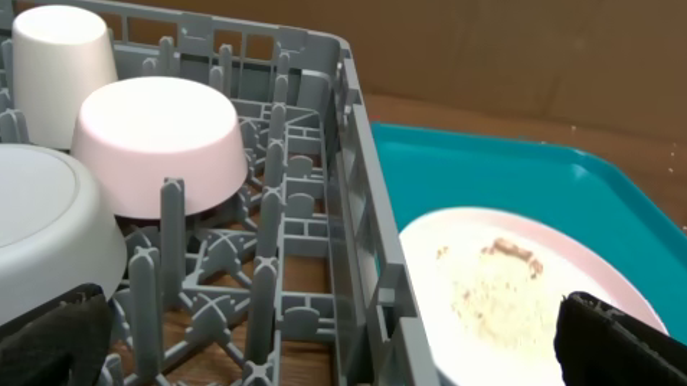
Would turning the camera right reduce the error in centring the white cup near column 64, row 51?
no

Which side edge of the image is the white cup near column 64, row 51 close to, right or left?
left

